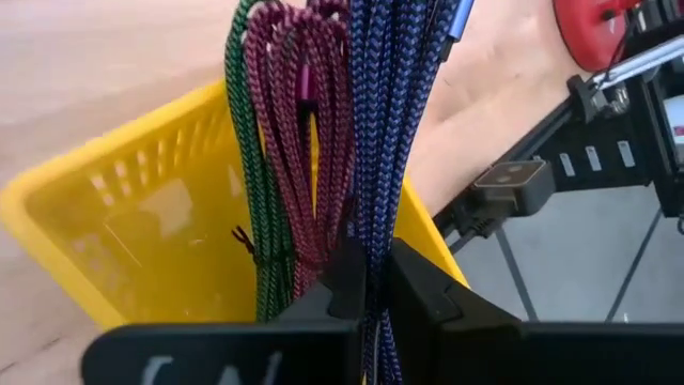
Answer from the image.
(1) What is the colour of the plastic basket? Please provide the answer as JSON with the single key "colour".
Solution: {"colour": "yellow"}
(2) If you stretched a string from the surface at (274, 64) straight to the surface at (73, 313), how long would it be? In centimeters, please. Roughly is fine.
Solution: 13 centimeters
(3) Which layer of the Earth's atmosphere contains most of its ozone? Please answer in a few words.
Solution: The stratosphere
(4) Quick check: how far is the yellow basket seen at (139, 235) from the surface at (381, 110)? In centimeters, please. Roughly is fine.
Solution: 13 centimeters
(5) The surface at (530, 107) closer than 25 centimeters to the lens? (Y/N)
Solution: N
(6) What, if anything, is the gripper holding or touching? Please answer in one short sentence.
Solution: The gripper is holding a bundle of blue braided cord.
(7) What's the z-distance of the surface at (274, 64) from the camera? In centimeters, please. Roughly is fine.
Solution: 9 centimeters
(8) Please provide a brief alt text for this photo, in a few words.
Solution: Gripper with braided cords above a basket
